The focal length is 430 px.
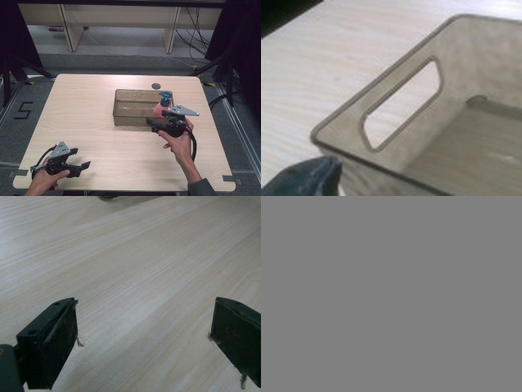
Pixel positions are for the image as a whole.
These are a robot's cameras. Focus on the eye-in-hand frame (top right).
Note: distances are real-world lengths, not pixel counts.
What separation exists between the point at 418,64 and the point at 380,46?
7.62 inches

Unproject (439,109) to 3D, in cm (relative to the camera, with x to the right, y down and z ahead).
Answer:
(3.9, 1.0, 33.9)

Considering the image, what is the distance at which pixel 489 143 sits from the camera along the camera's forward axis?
0.318m

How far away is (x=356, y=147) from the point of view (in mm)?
282

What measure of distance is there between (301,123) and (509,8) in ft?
0.867

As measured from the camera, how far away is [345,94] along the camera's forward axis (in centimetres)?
43.8

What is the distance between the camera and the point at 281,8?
124.2 cm

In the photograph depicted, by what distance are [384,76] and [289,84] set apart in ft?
0.721

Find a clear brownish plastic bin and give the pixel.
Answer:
[455, 141]

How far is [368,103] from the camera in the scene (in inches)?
11.20

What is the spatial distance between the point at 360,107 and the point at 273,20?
1.010m

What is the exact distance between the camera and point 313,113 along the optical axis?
42.4cm

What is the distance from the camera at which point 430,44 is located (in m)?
0.318

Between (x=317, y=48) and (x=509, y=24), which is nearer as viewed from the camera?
(x=509, y=24)

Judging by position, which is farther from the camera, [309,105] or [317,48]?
[317,48]

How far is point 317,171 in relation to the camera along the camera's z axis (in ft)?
0.302

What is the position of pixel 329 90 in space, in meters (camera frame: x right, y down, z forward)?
(-0.060, -0.006, 0.451)
